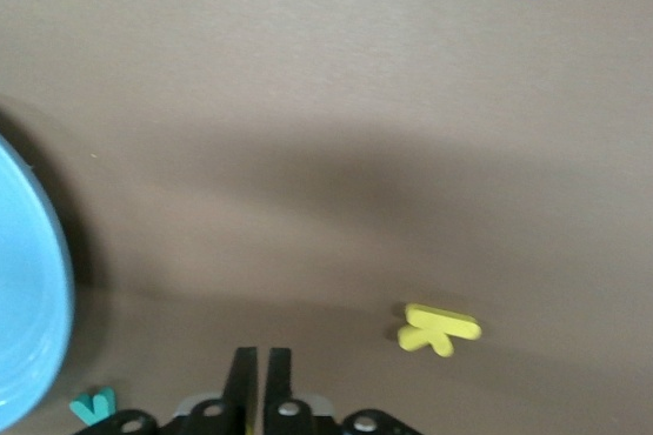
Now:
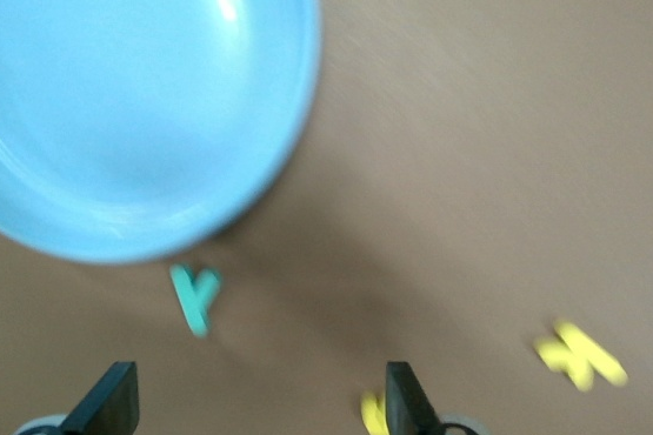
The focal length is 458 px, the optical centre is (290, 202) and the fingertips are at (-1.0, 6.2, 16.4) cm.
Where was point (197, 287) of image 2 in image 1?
[94, 409]
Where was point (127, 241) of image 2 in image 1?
[13, 408]
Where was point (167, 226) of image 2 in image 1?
[32, 380]
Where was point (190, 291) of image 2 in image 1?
[90, 413]
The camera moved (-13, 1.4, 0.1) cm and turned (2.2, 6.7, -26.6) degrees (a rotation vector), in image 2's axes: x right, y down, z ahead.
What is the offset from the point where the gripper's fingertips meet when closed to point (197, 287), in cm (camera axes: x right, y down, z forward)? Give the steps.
In image 1: (94, 409)
Lens distortion: small
With the camera's turn undone = (94, 409) rotated by (-2.2, -6.7, 26.6) degrees = (-60, 313)
Shift in x = -60 − 197 = -257 px
Pixels from centre = -60 − 290 = -350 px
Depth = (focal length × move right − pixels from centre × move ahead) ÷ shift = (458 × (-13) − (-350) × 0.1) ÷ (-257) = (-5954 − (-35)) ÷ (-257) = -5919 ÷ (-257) = 23.0 cm
Right of the camera = (x − centre x) × depth ÷ focal length = (197 − 290) × 23.0 ÷ 458 = -4.7 cm
Down from the camera = (y − centre y) × depth ÷ focal length = (287 − 202) × 23.0 ÷ 458 = 4.3 cm
Offset = (right, down, depth) − fingertips = (-4.7, 4.3, 23.0) − (-1.0, 6.2, 16.4) = (-3.7, -1.9, 6.6) cm
Between the fingers? no
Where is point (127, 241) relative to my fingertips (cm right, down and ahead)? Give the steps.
In image 1: (13, 408)
Lens distortion: small
With the camera's turn undone = (13, 408) rotated by (-2.2, -6.7, 26.6) degrees = (-146, 274)
Shift in x = -146 − 127 = -273 px
Pixels from centre = -146 − 290 = -436 px
Depth = (focal length × move right − pixels from centre × move ahead) ÷ shift = (458 × (-13) − (-436) × 0.1) ÷ (-273) = (-5954 − (-43.6)) ÷ (-273) = -5910.4 ÷ (-273) = 21.6 cm
Right of the camera = (x − centre x) × depth ÷ focal length = (127 − 290) × 21.6 ÷ 458 = -7.7 cm
Down from the camera = (y − centre y) × depth ÷ focal length = (241 − 202) × 21.6 ÷ 458 = 1.8 cm
Offset = (right, down, depth) − fingertips = (-7.7, 1.8, 21.6) − (-1.0, 6.2, 16.4) = (-6.7, -4.4, 5.2) cm
Between the fingers? no
